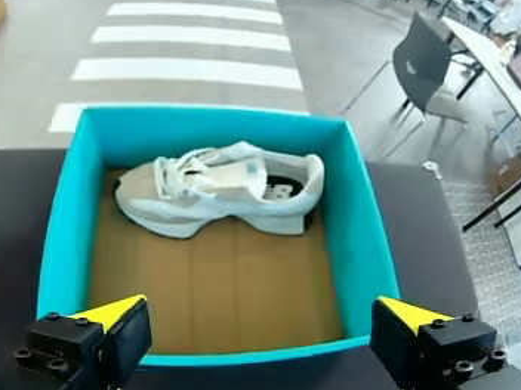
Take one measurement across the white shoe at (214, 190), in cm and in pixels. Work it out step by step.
Actual span ≈ 27.2 cm
Edges: (116, 194), (321, 186)
Span in the image = √((321 − 116)² + (194 − 186)²) = 205 px
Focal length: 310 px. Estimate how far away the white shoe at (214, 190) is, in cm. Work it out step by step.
Distance from the camera = focal length × actual span ÷ span in the image = 310 × 27.2 ÷ 205 = 41.1 cm
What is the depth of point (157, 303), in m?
0.38
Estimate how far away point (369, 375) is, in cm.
37.9
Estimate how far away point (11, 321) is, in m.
0.30
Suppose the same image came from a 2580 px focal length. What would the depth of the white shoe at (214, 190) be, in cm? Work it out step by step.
Distance from the camera = focal length × actual span ÷ span in the image = 2580 × 27.2 ÷ 205 = 342.3 cm
